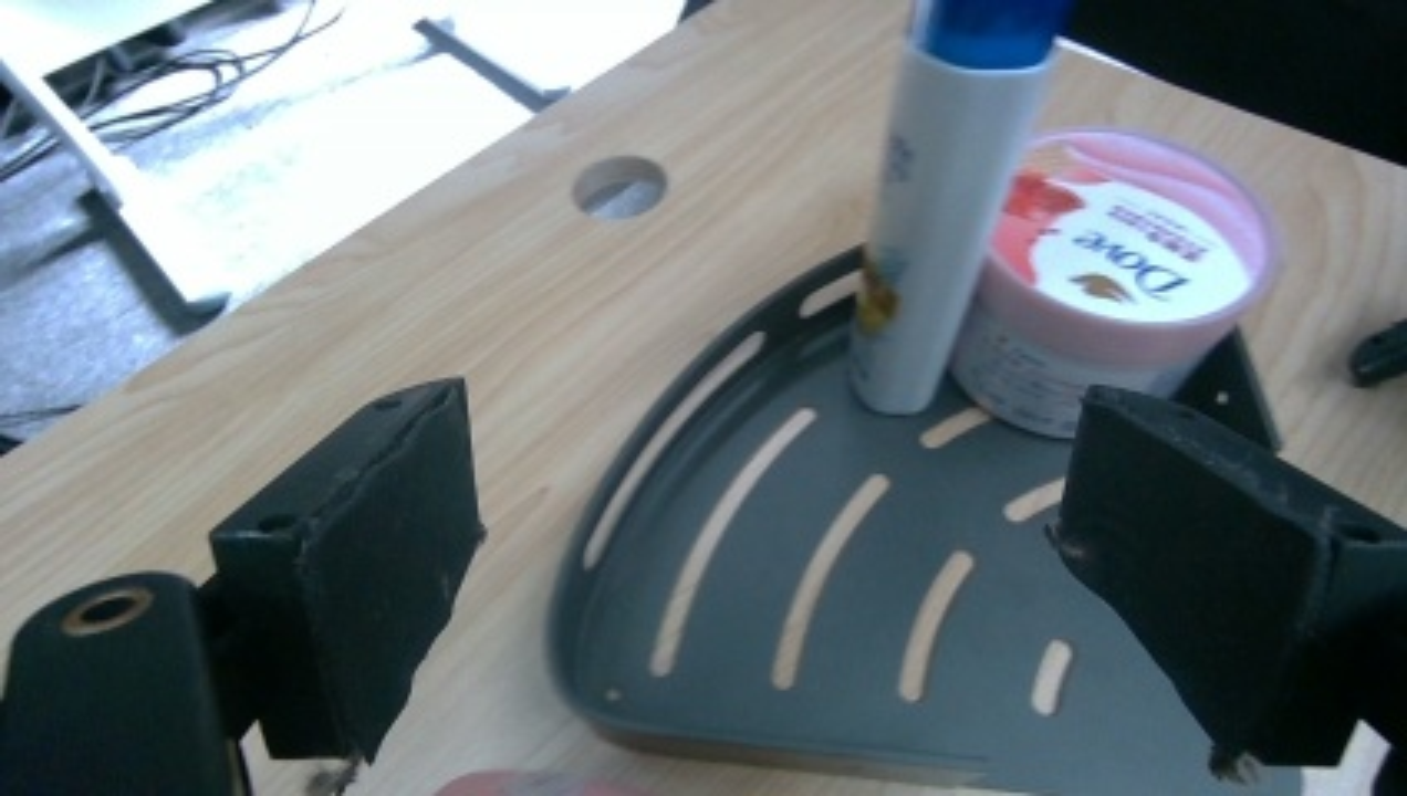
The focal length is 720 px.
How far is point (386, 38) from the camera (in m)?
1.603
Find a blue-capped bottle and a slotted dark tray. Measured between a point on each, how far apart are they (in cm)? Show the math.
Blue-capped bottle: at (973, 67), depth ≈ 16.5 cm
Slotted dark tray: at (691, 688), depth ≈ 23.4 cm
Offset in the image plane ≈ 18.3 cm
Depth offset = 23.4 − 16.5 = 6.9 cm
Total distance = √(offset in the image plane² + depth offset²) = √(18.3² + 6.9²) = 19.6 cm
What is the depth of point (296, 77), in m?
1.537
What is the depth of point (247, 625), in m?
0.063
